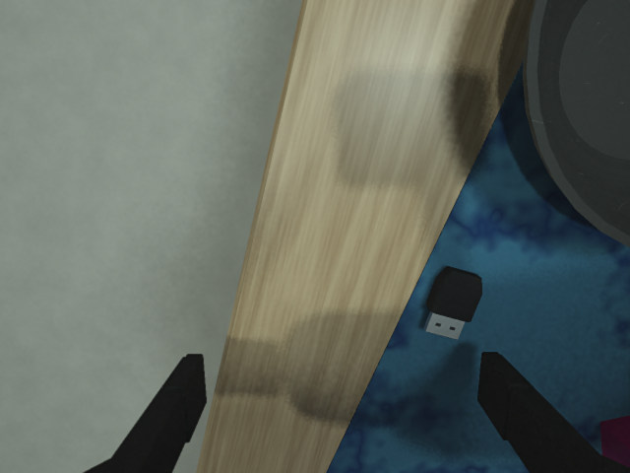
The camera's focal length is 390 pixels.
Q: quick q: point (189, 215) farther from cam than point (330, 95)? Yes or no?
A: Yes.
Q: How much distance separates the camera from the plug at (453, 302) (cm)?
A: 15.3 centimetres.
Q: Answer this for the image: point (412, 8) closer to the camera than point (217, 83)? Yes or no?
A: Yes.
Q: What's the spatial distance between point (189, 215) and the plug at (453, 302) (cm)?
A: 74.1 centimetres.
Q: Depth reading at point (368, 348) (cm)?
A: 16.7 centimetres.
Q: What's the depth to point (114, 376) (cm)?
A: 90.1 centimetres.
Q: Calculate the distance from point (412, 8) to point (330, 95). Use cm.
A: 4.1 centimetres.
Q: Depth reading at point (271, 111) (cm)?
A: 77.5 centimetres.
